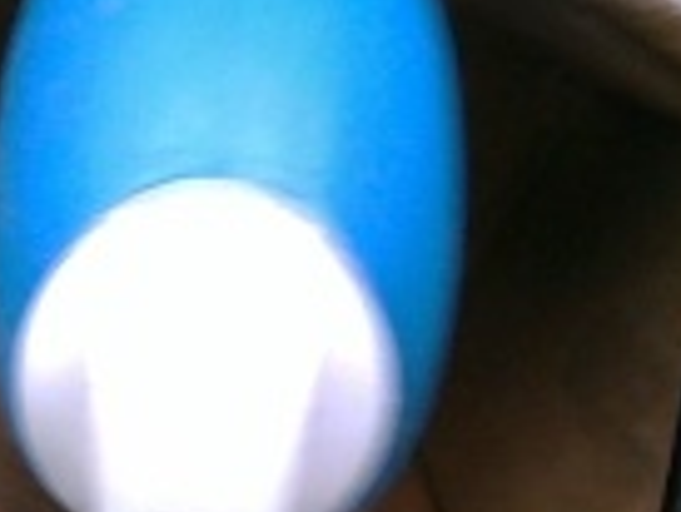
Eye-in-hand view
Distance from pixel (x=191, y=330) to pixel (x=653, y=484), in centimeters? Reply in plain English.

Best guess: 10.7 cm.

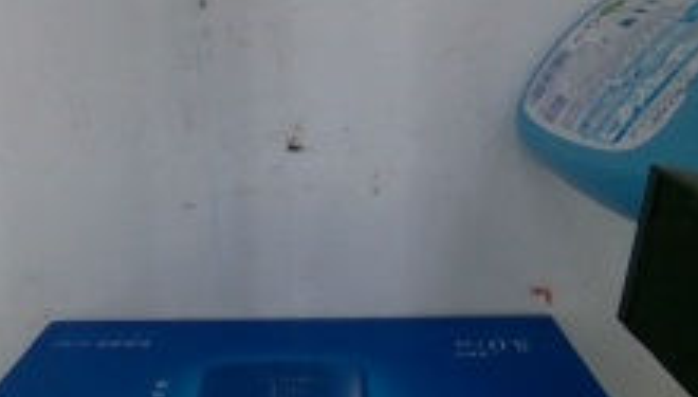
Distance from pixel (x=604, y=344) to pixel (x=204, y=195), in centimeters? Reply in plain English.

Best guess: 20.7 cm.

